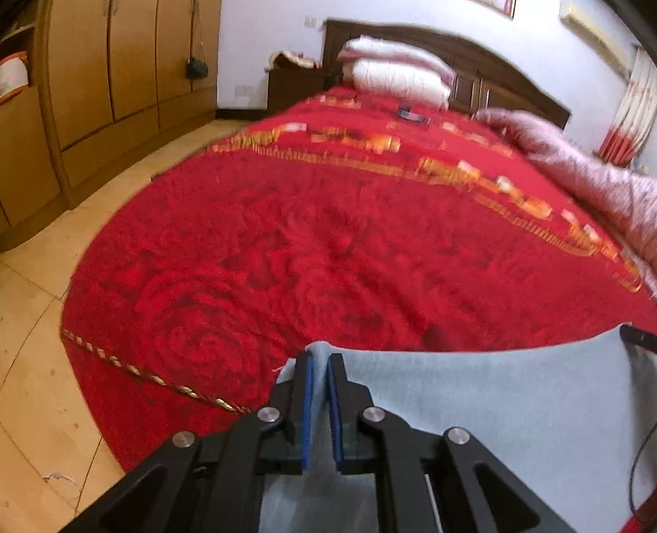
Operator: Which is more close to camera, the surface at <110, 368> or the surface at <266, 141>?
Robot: The surface at <110, 368>.
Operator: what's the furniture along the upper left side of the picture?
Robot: wooden cabinets
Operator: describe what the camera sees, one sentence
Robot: A black two-jaw gripper is over a grey-blue cloth at the edge of a bed with a red rose-patterned cover, in a bedroom with wooden cabinets and a tiled floor.
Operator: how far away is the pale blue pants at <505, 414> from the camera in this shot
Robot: About 10.6cm.
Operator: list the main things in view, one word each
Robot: Bed, pillows, cloth, gripper, cabinets, nightstand, curtain, floor
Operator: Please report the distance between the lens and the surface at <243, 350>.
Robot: About 12.5cm.
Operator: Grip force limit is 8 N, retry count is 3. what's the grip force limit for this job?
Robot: 8 N
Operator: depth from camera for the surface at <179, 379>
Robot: About 11.0cm.
